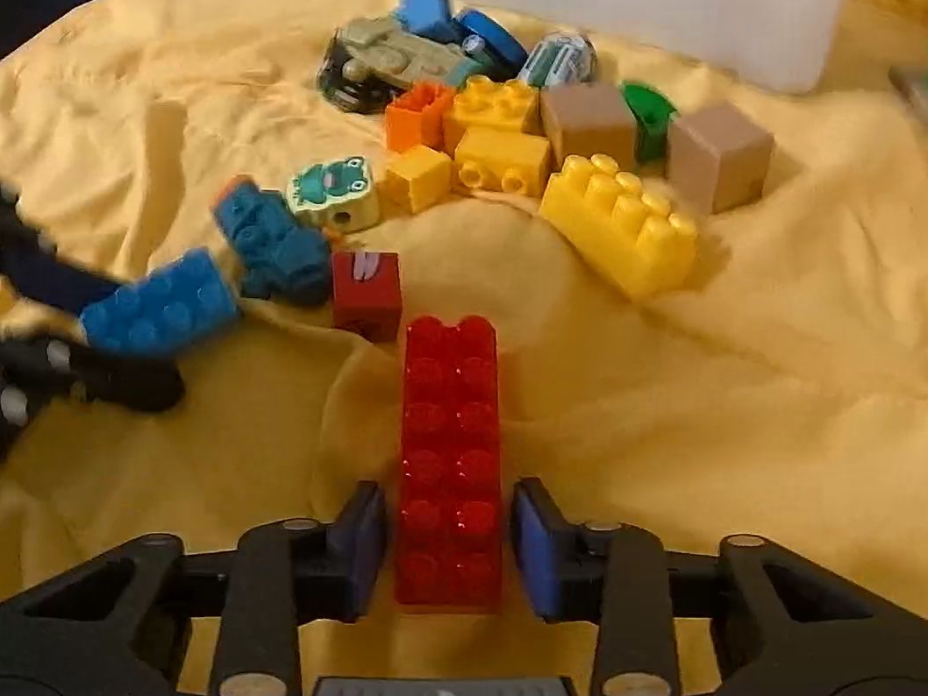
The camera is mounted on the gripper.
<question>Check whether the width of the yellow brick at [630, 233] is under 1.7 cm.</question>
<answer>No.</answer>
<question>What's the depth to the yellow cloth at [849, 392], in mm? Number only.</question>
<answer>169</answer>
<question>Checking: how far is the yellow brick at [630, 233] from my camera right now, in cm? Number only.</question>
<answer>19</answer>
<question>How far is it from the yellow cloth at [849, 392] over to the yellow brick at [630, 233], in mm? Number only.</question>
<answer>83</answer>
